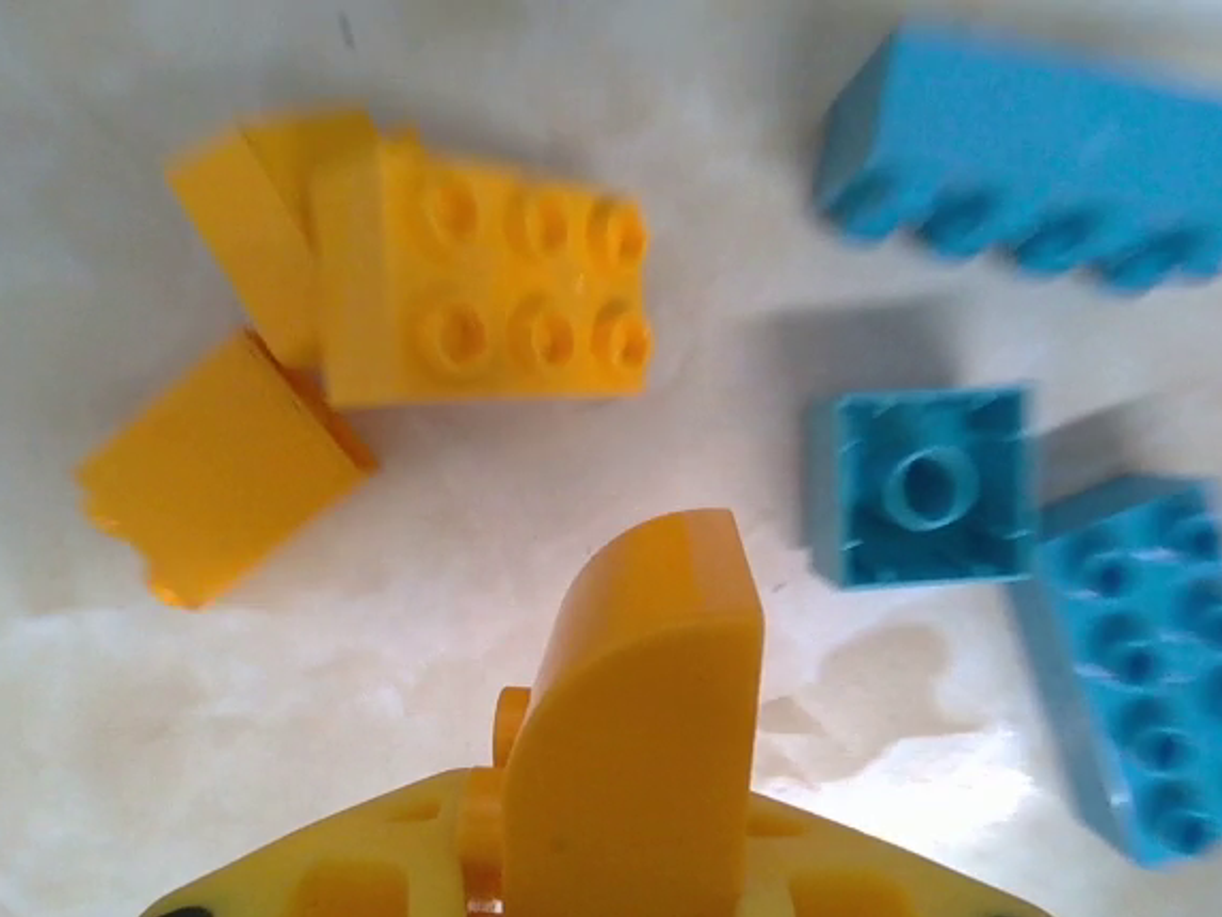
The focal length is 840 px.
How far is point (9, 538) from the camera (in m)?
0.154
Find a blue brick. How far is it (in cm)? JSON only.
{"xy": [979, 143], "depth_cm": 11.9}
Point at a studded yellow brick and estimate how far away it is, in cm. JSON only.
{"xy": [472, 278], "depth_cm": 11.4}
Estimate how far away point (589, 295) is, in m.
0.128
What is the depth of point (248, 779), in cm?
16.1
